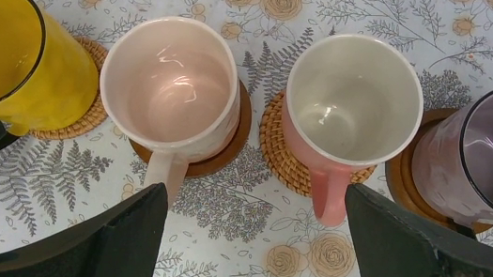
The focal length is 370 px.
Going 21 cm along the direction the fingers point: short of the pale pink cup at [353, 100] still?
No.

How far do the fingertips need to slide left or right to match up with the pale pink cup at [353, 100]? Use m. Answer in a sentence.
Lining my fingers up with the pale pink cup at [353, 100] takes a sideways move of 0.077 m to the right.

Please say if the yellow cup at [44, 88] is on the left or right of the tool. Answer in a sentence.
To line up with the yellow cup at [44, 88], the gripper must shift left.

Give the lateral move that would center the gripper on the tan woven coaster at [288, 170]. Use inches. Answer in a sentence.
Measured left/right from the fingertips, the tan woven coaster at [288, 170] sits 1.0 in to the right.

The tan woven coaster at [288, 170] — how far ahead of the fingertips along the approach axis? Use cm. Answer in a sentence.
Ignoring sideways offset, the tan woven coaster at [288, 170] is ahead of the fingertips along the tool axis by 10.4 cm.

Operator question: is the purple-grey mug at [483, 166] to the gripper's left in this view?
No.

